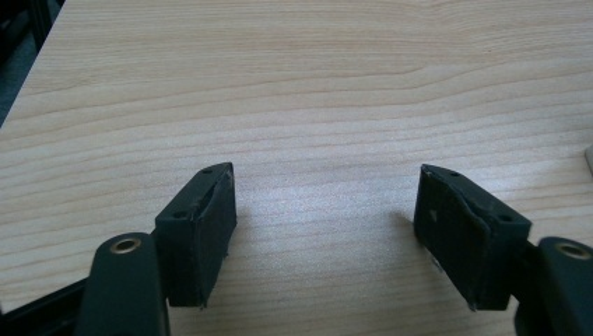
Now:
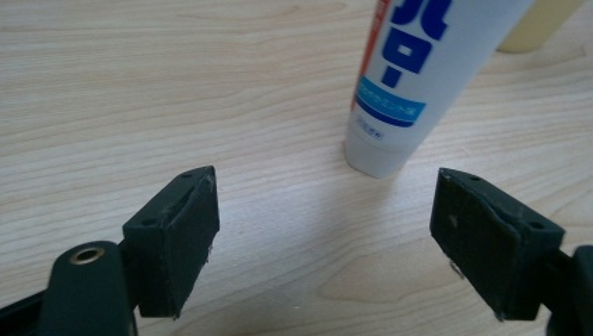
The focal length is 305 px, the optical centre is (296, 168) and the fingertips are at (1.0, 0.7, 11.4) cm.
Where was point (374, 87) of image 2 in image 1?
out of view
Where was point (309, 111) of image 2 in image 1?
[524, 104]
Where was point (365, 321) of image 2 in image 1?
out of view
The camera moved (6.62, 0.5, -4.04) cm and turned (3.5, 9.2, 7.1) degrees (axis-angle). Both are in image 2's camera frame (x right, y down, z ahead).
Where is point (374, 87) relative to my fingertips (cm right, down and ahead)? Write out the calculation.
Same point in image 1: out of view, so can't triangulate
Depth ≈ 12.3 cm
Right of the camera = (x − centre x) × depth ÷ focal length = (374 − 296) × 12.3 ÷ 305 = 3.1 cm
Down from the camera = (y − centre y) × depth ÷ focal length = (87 − 168) × 12.3 ÷ 305 = -3.3 cm
From the fingertips = (right, down, depth) − fingertips = (3.1, -3.3, 12.3) − (1.0, 0.7, 11.4) = (2.1, -4.0, 0.9) cm
Between the fingers? no
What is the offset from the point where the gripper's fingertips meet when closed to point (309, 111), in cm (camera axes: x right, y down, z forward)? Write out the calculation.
Same point in image 1: (524, 104)
Lens distortion: small
Corrected for the turn = (524, 104) rotated by (-3.5, -9.2, -7.1) degrees = (446, 106)
Parallax in x = 446 − 309 = 137 px
Pixels from centre = 446 − 296 = 150 px
Depth = (focal length × move right − pixels from centre × move ahead) ÷ parallax = (305 × 6.62 − 150 × (-4.04)) ÷ 137 = (2019.1 − (-606)) ÷ 137 = 2625.1 ÷ 137 = 19.2 cm
Right of the camera = (x − centre x) × depth ÷ focal length = (309 − 296) × 19.2 ÷ 305 = 0.8 cm
Down from the camera = (y − centre y) × depth ÷ focal length = (111 − 168) × 19.2 ÷ 305 = -3.6 cm
From the fingertips = (right, down, depth) − fingertips = (0.8, -3.6, 19.2) − (1.0, 0.7, 11.4) = (-0.2, -4.3, 7.8) cm
Between the fingers? no
